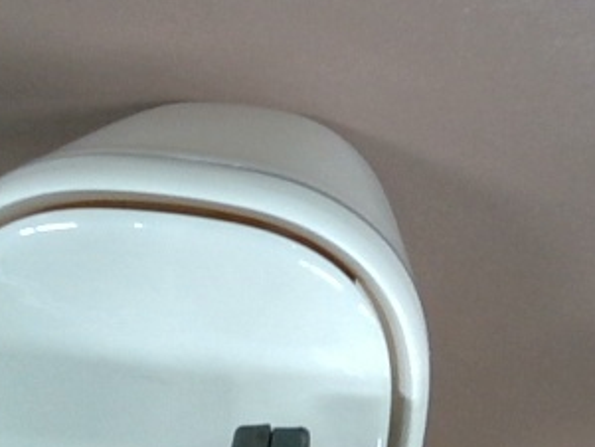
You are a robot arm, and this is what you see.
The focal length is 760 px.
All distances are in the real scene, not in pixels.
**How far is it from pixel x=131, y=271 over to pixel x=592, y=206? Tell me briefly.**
Close to 7.9 inches.

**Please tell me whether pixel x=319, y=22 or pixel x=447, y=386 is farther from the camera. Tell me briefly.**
pixel x=447, y=386

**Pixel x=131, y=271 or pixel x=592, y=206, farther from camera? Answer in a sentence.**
It's pixel x=592, y=206.

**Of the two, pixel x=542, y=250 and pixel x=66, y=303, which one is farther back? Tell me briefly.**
Looks like pixel x=542, y=250.

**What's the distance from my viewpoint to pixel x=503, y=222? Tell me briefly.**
Roughly 11.9 inches.

